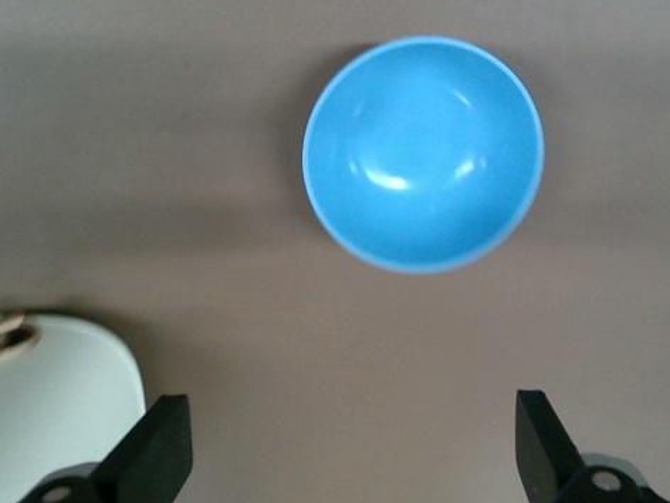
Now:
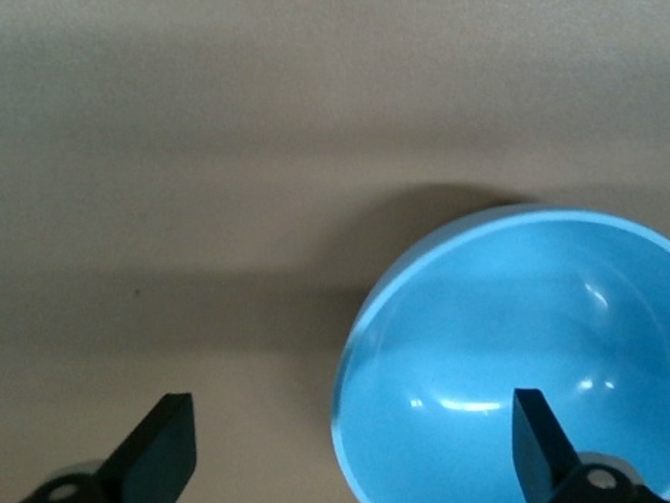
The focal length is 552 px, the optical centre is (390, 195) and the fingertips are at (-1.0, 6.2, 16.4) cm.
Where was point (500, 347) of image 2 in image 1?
[408, 137]
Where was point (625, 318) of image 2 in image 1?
[481, 113]
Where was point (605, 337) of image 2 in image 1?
[474, 127]
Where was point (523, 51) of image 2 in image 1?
out of view
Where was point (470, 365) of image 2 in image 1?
[390, 149]
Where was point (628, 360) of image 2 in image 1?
[486, 140]
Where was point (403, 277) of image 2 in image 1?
[334, 83]
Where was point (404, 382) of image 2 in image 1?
[348, 158]
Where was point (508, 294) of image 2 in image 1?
[406, 99]
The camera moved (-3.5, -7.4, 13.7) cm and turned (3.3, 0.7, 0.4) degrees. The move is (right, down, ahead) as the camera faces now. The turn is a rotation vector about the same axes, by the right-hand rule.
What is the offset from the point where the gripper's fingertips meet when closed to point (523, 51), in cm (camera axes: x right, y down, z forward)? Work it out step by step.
Same point in image 1: out of view, so can't triangulate
Depth by eye: about 19.9 cm
Right of the camera = (x - centre x) * depth / focal length = (523 - 390) * 19.9 / 552 = 4.8 cm
Down from the camera = (y - centre y) * depth / focal length = (51 - 195) * 19.9 / 552 = -5.2 cm
From the fingertips = (right, down, depth) - fingertips = (4.8, -5.2, 19.9) - (-1.0, 6.2, 16.4) = (5.8, -11.4, 3.5) cm
Would closing now pinch that exact spot? no
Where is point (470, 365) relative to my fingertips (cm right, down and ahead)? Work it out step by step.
Same point in image 1: (390, 149)
Lens distortion: small
Without the rotation = (390, 149) rotated by (-3.3, -0.7, -0.4) degrees = (383, 181)
Parallax in y = 181 - 365 = -184 px
Pixels from centre = 181 - 195 = -14 px
Depth = (focal length * move down - pixels from centre * move ahead) / parallax = (552 * (-7.4) - (-14) * 13.7) / (-184) = (-4084.8 - (-191.8)) / (-184) = -3893 / (-184) = 21.2 cm
Right of the camera = (x - centre x) * depth / focal length = (470 - 390) * 21.2 / 552 = 3.1 cm
Down from the camera = (y - centre y) * depth / focal length = (365 - 195) * 21.2 / 552 = 6.5 cm
From the fingertips = (right, down, depth) - fingertips = (3.1, 6.5, 21.2) - (-1.0, 6.2, 16.4) = (4.1, 0.3, 4.8) cm
Would closing now pinch that exact spot? no
